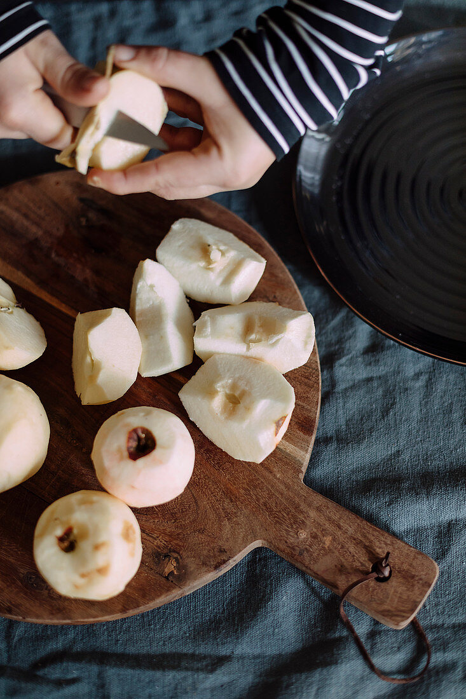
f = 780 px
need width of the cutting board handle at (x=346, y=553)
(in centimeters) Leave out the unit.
4.7
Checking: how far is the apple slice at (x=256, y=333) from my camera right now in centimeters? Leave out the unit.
50.3
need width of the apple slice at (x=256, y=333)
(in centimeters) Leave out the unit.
3.6
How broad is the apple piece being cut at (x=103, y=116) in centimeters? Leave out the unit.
4.2
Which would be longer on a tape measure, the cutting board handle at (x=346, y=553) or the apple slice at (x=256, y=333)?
cutting board handle
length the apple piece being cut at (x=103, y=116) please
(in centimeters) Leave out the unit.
6.9
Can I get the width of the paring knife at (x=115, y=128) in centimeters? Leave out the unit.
1.6
